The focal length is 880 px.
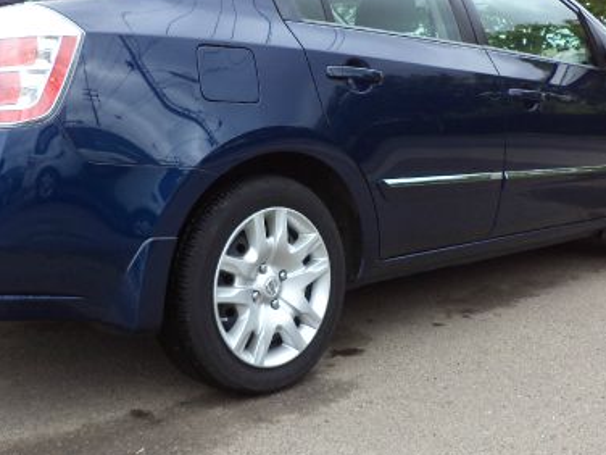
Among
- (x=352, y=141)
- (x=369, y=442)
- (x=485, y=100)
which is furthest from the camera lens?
(x=485, y=100)

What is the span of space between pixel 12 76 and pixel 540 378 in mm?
2001

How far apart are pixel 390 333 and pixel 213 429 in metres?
1.20

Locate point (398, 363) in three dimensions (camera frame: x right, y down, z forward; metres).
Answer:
(0.34, 0.49, 3.25)

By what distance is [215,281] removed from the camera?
105 inches

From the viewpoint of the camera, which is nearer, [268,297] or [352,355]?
[268,297]

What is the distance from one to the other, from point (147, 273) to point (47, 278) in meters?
0.28

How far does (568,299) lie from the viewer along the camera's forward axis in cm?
418

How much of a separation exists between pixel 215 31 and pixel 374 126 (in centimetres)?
72

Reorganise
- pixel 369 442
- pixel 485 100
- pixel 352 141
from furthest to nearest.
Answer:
pixel 485 100, pixel 352 141, pixel 369 442

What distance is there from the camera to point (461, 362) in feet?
10.8

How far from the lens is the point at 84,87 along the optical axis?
7.75 ft

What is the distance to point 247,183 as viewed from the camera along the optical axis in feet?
9.00

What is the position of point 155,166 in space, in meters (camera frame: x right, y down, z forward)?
(-0.42, -0.17, 2.47)

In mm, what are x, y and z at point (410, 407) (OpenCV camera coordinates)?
(332, 560, 2831)

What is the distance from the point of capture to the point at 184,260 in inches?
103

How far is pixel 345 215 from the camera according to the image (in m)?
3.17

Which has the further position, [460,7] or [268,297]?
[460,7]

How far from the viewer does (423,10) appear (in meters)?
3.51

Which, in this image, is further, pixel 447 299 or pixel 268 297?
pixel 447 299

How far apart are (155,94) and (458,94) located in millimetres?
1421

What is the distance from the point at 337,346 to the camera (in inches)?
136
